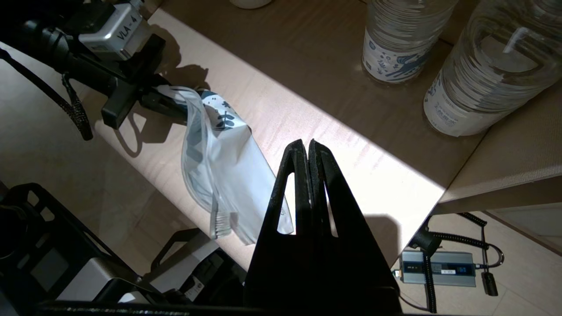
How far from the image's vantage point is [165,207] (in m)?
1.254

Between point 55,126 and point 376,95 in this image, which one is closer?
point 376,95

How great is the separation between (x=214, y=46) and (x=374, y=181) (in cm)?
28.6

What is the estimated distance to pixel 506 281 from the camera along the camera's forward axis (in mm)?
939

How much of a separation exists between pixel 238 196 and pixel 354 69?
0.684 ft

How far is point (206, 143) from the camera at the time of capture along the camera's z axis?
31.1 cm

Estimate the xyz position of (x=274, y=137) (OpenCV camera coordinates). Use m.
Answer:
(-0.010, -0.026, 0.352)

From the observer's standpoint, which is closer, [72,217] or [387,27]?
[387,27]

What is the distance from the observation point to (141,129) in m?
0.395

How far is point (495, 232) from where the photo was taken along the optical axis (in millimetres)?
975

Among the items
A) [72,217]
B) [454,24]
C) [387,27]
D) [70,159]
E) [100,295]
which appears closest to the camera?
[387,27]

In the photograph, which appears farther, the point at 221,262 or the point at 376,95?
the point at 221,262

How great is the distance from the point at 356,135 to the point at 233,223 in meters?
0.176

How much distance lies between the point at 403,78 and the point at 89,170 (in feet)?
5.075

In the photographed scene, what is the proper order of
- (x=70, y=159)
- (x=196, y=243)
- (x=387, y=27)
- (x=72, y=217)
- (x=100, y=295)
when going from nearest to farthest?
1. (x=387, y=27)
2. (x=100, y=295)
3. (x=72, y=217)
4. (x=196, y=243)
5. (x=70, y=159)

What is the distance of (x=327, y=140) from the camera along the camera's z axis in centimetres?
33.6

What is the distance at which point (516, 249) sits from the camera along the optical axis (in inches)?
37.43

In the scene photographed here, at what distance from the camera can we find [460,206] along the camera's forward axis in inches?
10.22

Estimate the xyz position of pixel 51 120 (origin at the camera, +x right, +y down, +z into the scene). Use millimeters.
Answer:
(-1257, -206, 1537)

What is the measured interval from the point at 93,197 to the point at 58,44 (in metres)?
1.313

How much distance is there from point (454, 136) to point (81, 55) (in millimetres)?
386

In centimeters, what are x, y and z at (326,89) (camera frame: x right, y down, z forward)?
(5.5, -8.6, 35.2)

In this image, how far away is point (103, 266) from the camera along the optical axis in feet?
1.519
